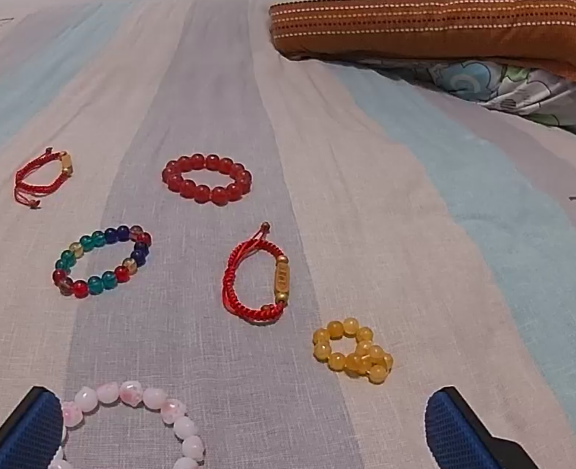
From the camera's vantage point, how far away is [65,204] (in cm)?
32.2

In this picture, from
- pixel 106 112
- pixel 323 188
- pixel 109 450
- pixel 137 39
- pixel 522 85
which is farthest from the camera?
pixel 137 39

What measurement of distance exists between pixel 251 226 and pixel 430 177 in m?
0.207

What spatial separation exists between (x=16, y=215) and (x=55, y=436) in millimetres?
264

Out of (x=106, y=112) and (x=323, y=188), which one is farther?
(x=106, y=112)

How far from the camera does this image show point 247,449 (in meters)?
0.189

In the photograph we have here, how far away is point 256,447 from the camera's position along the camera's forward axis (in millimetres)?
191

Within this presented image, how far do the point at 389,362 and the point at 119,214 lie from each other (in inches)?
8.58

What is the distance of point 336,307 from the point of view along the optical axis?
0.893ft

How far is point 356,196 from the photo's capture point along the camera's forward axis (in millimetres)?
386

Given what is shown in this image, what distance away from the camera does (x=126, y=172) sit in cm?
37.0

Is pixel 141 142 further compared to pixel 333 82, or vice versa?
pixel 333 82

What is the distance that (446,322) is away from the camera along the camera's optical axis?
272 millimetres

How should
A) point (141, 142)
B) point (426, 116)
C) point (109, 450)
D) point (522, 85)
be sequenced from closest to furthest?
1. point (109, 450)
2. point (141, 142)
3. point (426, 116)
4. point (522, 85)

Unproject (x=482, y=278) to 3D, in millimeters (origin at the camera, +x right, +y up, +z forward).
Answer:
(145, -30, 312)

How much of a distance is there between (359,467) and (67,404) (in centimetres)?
14.2

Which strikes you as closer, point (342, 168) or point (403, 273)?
point (403, 273)

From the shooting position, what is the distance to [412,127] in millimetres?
570

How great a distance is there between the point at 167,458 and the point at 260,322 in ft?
0.322

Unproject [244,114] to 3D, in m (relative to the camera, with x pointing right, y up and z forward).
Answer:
(-0.050, 0.145, 0.531)

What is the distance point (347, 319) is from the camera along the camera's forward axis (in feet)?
0.866

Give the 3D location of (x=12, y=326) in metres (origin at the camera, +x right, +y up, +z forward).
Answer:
(-0.158, -0.051, 0.220)

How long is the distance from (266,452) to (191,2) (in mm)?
1139
